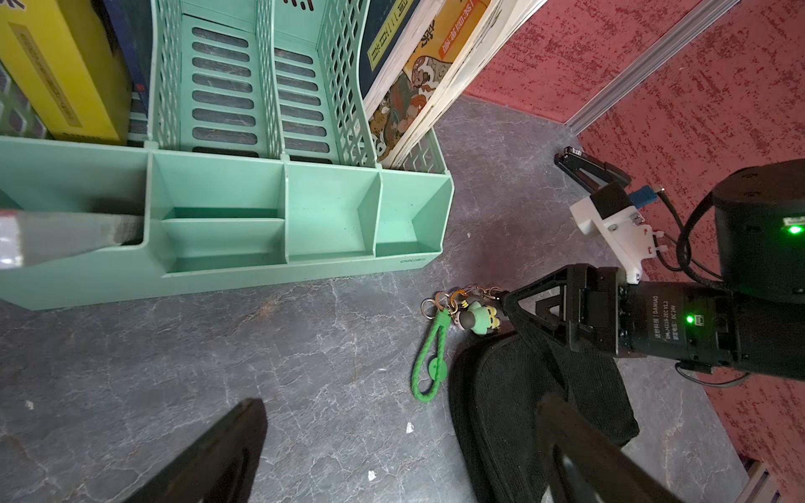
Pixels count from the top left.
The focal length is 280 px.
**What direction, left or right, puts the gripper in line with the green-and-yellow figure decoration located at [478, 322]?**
right

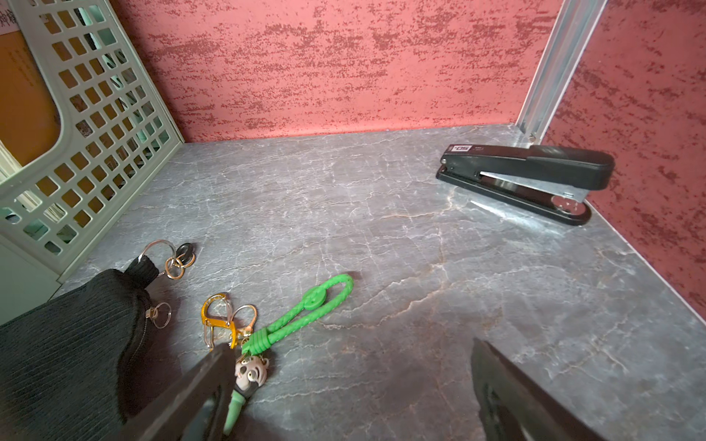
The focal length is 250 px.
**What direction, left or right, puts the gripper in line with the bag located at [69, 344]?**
left

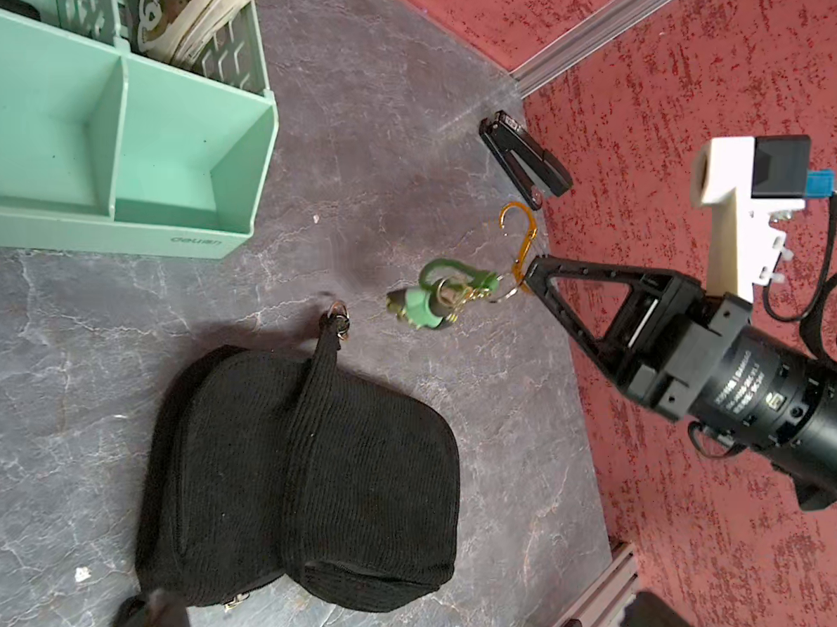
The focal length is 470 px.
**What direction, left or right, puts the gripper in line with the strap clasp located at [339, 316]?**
left

